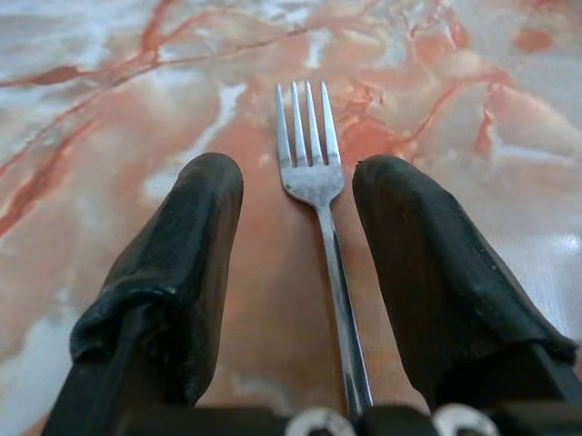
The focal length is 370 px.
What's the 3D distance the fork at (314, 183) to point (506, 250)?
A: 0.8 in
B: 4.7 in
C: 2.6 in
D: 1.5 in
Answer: C
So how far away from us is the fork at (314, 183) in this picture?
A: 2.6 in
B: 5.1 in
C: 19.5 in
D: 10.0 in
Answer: B
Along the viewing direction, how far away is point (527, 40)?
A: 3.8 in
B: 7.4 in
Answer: B
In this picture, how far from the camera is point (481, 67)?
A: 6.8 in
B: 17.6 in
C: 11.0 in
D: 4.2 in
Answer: A
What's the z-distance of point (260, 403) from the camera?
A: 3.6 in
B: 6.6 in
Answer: A
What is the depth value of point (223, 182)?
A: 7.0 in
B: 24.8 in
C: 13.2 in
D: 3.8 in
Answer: D
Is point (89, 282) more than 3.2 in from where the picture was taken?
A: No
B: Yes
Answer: B
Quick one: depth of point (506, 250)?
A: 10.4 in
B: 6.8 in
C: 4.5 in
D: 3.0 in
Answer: C
